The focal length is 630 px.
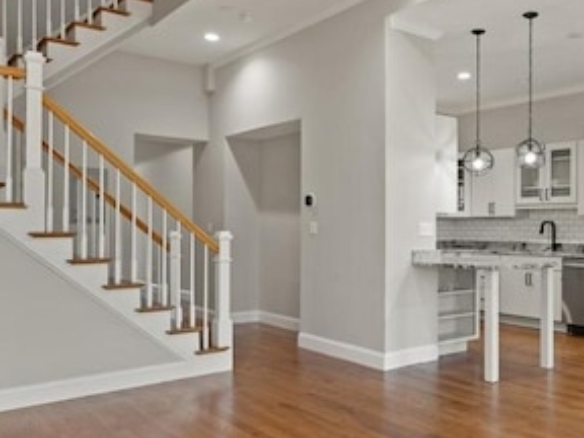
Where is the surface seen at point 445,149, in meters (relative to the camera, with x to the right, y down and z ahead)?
(1.72, -0.78, 6.80)

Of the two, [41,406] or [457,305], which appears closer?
[41,406]

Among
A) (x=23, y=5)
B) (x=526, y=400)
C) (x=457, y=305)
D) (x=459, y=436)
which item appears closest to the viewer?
(x=459, y=436)

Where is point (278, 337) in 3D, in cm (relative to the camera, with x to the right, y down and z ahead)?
(-10, 125, 676)

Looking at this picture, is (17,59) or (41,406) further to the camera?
(17,59)

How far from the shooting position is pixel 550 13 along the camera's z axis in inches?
184

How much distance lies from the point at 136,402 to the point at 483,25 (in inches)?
155

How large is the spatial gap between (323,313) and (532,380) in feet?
6.67

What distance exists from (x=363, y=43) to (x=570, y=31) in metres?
1.80

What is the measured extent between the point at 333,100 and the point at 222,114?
224 cm

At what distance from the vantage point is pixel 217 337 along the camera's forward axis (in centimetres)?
541

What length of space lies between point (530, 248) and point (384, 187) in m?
3.40

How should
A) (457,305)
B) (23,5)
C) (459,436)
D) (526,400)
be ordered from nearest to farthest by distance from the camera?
(459,436) < (526,400) < (457,305) < (23,5)

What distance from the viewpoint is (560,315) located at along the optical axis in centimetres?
680

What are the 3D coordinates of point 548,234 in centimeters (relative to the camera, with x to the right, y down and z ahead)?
(323, 19, 748)

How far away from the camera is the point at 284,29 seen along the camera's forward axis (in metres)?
6.43

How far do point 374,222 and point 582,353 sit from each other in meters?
2.43

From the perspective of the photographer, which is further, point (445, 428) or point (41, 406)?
point (41, 406)

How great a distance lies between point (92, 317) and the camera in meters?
4.76

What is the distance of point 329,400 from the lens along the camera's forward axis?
14.2ft

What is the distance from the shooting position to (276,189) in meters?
7.70

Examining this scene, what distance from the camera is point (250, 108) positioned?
7.10 metres

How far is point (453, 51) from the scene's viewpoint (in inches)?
232
